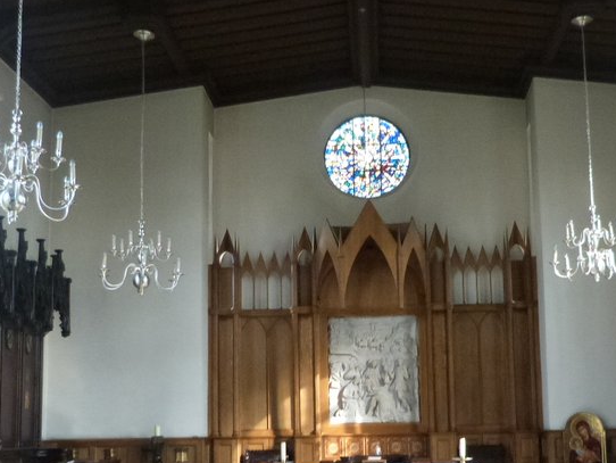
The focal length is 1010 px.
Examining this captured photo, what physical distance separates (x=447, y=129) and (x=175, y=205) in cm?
390

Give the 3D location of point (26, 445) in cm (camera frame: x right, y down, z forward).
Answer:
(-335, 256, 1208)

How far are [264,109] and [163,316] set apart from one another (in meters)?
3.33

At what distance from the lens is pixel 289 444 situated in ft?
42.8

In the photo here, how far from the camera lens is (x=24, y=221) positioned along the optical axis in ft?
41.4

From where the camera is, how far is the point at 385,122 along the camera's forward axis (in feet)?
47.0

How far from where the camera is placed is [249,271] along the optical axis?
1370 cm

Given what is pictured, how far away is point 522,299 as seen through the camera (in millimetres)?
13263

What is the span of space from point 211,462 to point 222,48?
525 cm

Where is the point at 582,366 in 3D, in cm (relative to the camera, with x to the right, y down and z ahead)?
(348, 171, 1260)

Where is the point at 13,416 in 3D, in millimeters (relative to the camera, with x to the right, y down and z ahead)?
(-3378, 2131, 11623)

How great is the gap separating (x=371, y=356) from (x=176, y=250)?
9.53 feet

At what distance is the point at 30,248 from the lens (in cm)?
1274

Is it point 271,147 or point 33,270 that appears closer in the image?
point 33,270

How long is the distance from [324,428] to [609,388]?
12.1 feet

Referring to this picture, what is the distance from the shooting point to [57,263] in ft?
39.1

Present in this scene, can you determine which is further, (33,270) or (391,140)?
(391,140)

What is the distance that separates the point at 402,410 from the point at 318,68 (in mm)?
4730

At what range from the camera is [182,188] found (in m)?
13.3

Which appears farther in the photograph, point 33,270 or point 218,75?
point 218,75

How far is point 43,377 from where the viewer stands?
13.0 m
